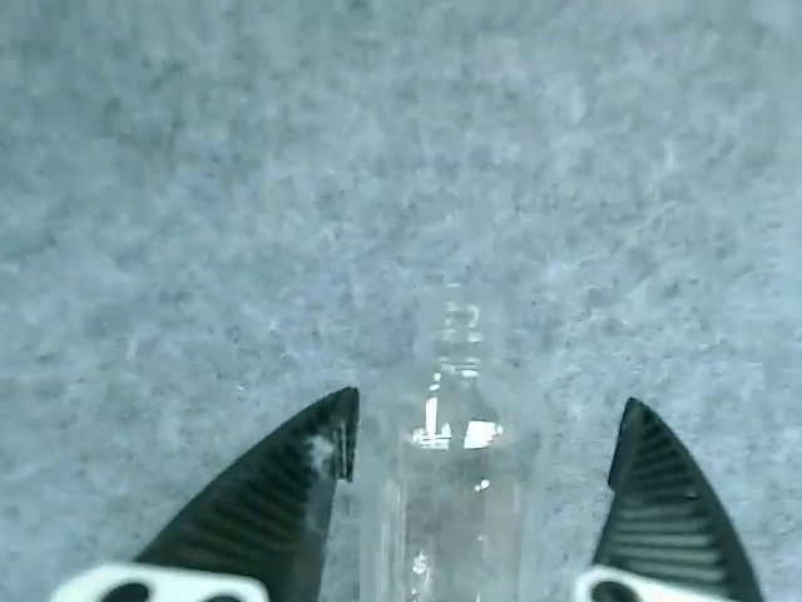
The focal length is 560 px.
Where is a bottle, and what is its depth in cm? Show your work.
Position in the image: (444, 519)
Edges: (380, 439), (539, 460)
Apparent span = √((539 − 380)² + (460 − 439)²) = 160 px
Real span ≈ 4.3 cm
Distance = focal length × real span ÷ apparent span = 560 × 4.3 ÷ 160 = 15.1 cm
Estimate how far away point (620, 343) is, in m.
0.142
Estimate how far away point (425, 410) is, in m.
0.146
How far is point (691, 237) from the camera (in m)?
0.135
